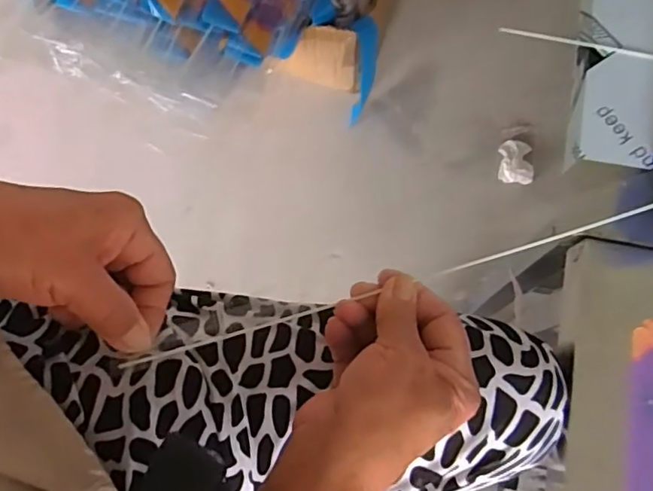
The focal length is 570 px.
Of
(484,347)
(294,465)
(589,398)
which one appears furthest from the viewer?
(589,398)

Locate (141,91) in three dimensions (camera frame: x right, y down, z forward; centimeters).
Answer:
(-21.4, -17.8, 66.0)

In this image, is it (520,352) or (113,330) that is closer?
(113,330)

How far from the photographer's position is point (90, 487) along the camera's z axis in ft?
0.870

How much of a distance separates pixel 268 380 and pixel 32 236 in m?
0.142

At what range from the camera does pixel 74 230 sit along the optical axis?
0.251 metres

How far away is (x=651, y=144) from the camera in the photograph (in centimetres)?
40.6

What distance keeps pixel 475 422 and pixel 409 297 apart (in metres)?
0.089

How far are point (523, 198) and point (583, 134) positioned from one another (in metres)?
0.479

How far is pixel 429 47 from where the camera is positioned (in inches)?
37.86

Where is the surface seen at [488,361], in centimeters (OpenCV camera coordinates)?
(9.5, 6.8, 33.4)

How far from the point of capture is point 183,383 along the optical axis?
0.303 m

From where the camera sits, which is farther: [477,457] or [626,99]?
[626,99]

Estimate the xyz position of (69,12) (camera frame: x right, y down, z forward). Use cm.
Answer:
(-30.2, -27.4, 66.9)

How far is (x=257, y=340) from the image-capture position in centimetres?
32.3

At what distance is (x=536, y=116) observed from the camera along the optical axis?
3.037ft

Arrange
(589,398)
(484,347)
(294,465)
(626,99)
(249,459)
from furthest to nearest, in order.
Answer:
(626,99)
(589,398)
(484,347)
(249,459)
(294,465)

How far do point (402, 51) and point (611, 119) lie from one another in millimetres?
599

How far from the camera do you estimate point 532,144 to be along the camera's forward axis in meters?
0.922

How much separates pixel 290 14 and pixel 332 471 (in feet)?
2.006

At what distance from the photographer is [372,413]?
244 millimetres

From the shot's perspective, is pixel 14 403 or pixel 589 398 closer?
pixel 14 403

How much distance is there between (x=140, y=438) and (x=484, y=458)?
19.1cm
